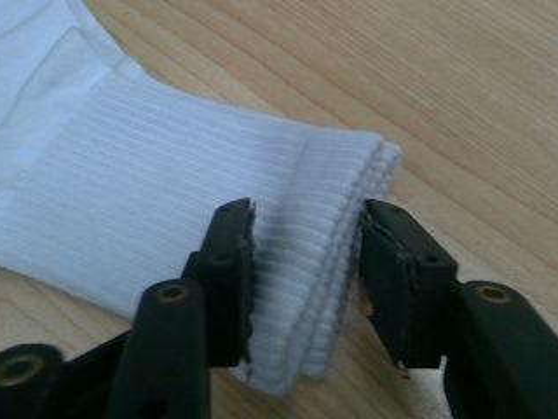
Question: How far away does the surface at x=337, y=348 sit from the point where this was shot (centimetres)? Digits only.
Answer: 9.9

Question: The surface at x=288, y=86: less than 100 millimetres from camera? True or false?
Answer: False.

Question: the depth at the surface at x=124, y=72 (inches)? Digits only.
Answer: 5.3

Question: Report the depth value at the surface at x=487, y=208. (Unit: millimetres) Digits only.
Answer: 117

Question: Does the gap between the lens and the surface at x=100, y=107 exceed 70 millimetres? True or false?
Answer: True.

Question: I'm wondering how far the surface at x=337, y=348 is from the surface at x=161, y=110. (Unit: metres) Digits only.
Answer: 0.089

